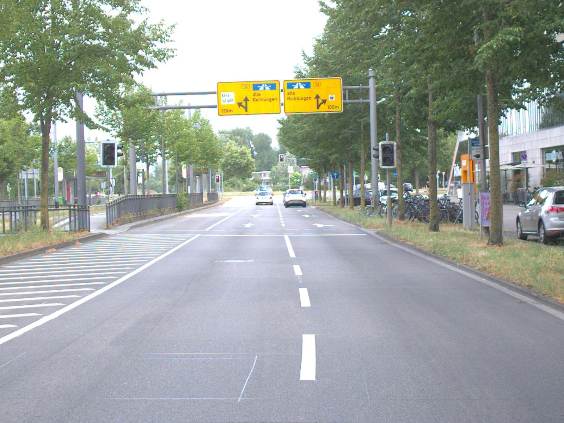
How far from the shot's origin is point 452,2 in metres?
27.1

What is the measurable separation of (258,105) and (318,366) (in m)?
51.6

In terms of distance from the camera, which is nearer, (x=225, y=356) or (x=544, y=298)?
(x=225, y=356)

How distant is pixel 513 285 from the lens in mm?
18280

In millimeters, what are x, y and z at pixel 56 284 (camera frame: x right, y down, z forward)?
(-3578, 1160, 19150)

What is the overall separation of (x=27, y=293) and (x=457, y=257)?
10104 mm

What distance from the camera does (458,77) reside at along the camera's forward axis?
3354 cm

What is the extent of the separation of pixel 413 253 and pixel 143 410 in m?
20.6

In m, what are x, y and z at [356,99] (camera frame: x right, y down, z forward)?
(4.17, -6.21, 67.45)

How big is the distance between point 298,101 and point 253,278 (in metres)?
41.3

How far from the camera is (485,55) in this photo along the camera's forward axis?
30031 millimetres

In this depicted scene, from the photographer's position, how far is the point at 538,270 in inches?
770

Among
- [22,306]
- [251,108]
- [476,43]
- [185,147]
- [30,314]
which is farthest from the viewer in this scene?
[185,147]

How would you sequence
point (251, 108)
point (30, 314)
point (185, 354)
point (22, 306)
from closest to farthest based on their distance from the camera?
point (185, 354)
point (30, 314)
point (22, 306)
point (251, 108)

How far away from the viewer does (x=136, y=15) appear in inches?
1392

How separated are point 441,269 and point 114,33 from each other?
713 inches

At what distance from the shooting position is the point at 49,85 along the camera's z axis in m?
34.9

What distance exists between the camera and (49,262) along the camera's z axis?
25450mm

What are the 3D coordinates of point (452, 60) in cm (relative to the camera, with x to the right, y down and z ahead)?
(414, -364, 2935)

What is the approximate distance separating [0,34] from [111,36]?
6.25 meters

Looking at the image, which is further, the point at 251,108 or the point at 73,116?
the point at 251,108

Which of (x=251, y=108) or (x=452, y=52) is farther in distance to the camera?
(x=251, y=108)

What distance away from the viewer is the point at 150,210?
57.0 metres
